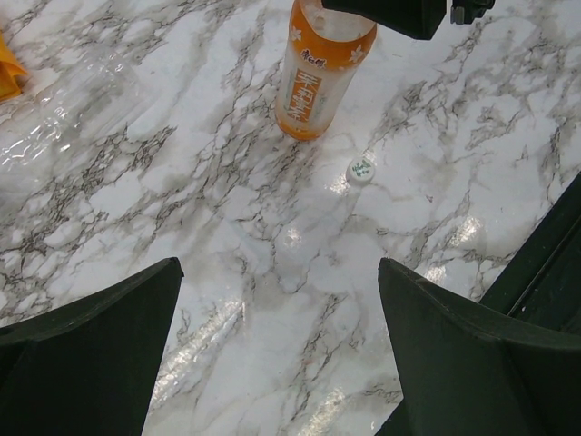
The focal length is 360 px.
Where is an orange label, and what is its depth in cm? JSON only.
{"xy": [305, 88], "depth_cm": 30.7}
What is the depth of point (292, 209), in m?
0.390
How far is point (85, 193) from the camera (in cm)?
38.5
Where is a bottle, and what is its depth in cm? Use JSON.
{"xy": [329, 43], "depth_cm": 24.5}
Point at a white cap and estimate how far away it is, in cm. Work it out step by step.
Pixel: (361, 168)
Edges: (355, 183), (367, 159)
Span in pixels = √((367 - 355)² + (183 - 159)²) = 27 px
Actual span ≈ 3.0 cm
Depth = focal length × actual span / span in pixels = 360 × 3.0 / 27 = 40.0 cm
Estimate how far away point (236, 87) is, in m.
0.426
